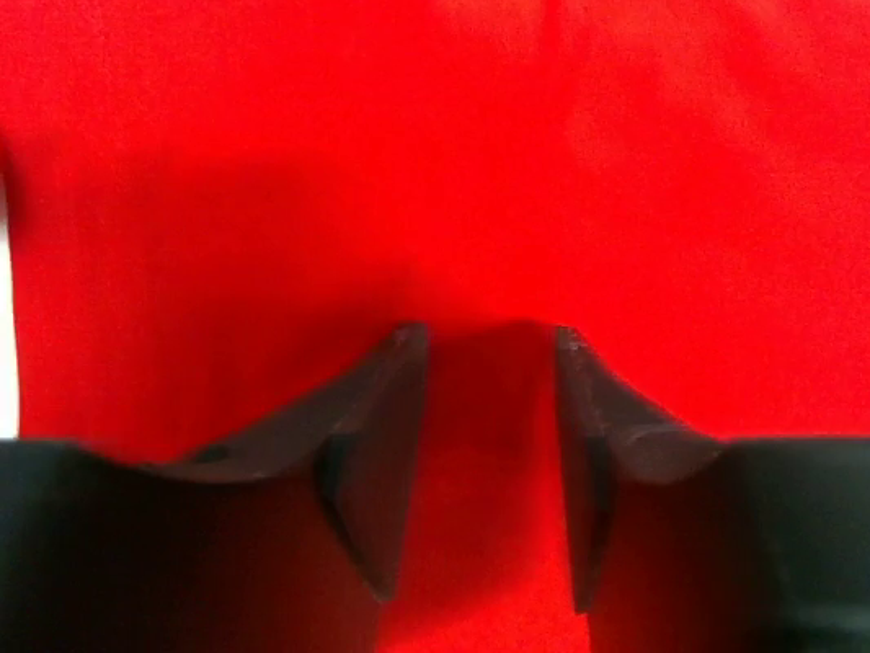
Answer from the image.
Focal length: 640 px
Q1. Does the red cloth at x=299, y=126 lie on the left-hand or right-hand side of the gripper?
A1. left

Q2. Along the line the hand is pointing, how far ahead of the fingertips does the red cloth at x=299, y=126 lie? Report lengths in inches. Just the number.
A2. 1.0

